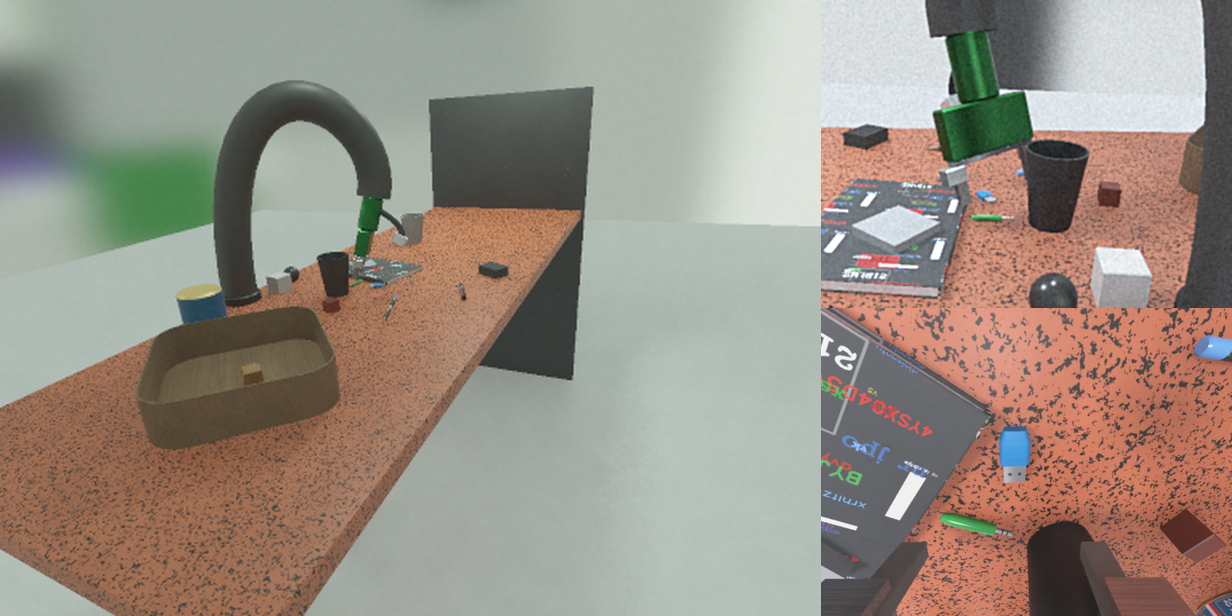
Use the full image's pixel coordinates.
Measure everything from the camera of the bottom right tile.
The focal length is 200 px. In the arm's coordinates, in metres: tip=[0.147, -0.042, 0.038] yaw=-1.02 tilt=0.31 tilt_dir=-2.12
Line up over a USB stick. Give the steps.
USB stick: pixel (1014, 453)
Spot straight below the gripper: (1001, 507)
Error right in the picture ≈ 0.009 m
Error up in the picture ≈ 0.045 m
Picture right, in the arm's axes = (cos(yaw), sin(yaw)) = (cos(-1.02), sin(-1.02)) = (0.523, -0.852)
Picture up, in the arm's axes = (-sin(yaw), cos(yaw)) = (0.852, 0.523)
Move = error right · picture right + error up · picture up = 0.009 · (0.523, -0.852) + 0.045 · (0.852, 0.523) = (0.043, 0.016) m
Goal = tip + move = (0.147, -0.042) + (0.043, 0.016) = (0.190, -0.026) m
Distance to move = √(0.043² + 0.016²) = 0.046 m
Lined up before the move (within 0.02 m)? 0.046 ≥ 0.02, so no
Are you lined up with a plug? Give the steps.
Plug: pixel (972, 524)
Spot straight below the gripper: (1001, 507)
Error right in the picture ≈ -0.018 m
Error up in the picture ≈ -0.005 m
Picture right, in the arm's axes = (cos(yaw), sin(yaw)) = (cos(-1.02), sin(-1.02)) = (0.523, -0.852)
Picture up, in the arm's axes = (-sin(yaw), cos(yaw)) = (0.852, 0.523)
Move = error right · picture right + error up · picture up = -0.018 · (0.523, -0.852) + (-0.005) · (0.852, 0.523) = (-0.014, 0.013) m
Goal = tip + move = (0.147, -0.042) + (-0.014, 0.013) = (0.133, -0.029) m
Distance to move = √((-0.014)² + 0.013²) = 0.019 m
Lined up (within 0.02 m)? 0.019 < 0.02, so yes
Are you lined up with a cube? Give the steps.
Cube: pixel (1192, 536)
Spot straight below the gripper: (1001, 507)
Error right in the picture ≈ 0.137 m
Error up in the picture ≈ -0.030 m
Picture right, in the arm's axes = (cos(yaw), sin(yaw)) = (cos(-1.02), sin(-1.02)) = (0.523, -0.852)
Picture up, in the arm's axes = (-sin(yaw), cos(yaw)) = (0.852, 0.523)
Move = error right · picture right + error up · picture up = 0.137 · (0.523, -0.852) + (-0.030) · (0.852, 0.523) = (0.046, -0.132) m
Goal = tip + move = (0.147, -0.042) + (0.046, -0.132) = (0.193, -0.174) m
Distance to move = √(0.046² + (-0.132)²) = 0.140 m
Lined up (within 0.02 m)? 0.140 ≥ 0.02, so no
